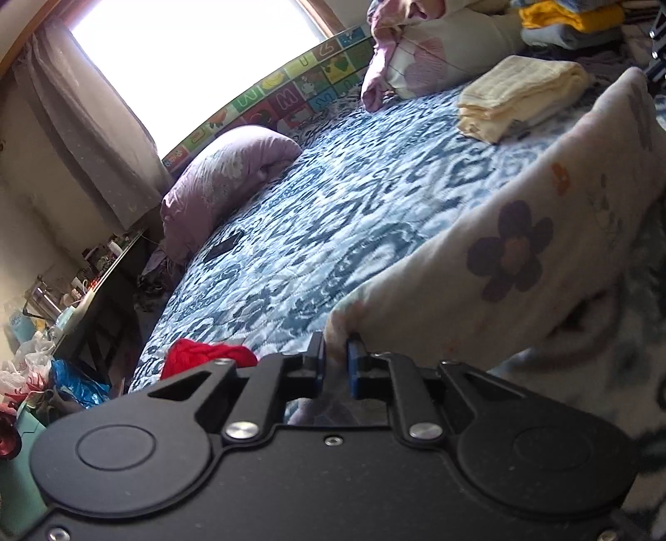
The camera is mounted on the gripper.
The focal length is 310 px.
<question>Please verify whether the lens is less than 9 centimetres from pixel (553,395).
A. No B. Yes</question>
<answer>A</answer>
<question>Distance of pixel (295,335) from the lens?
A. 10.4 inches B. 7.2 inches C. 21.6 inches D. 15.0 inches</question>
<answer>D</answer>
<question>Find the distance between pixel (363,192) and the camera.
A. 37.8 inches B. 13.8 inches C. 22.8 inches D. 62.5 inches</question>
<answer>C</answer>
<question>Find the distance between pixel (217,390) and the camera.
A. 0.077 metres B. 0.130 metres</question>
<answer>A</answer>
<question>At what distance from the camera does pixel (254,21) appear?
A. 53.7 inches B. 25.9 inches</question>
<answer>A</answer>
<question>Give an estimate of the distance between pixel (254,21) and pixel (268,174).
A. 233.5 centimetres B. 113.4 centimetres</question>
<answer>B</answer>
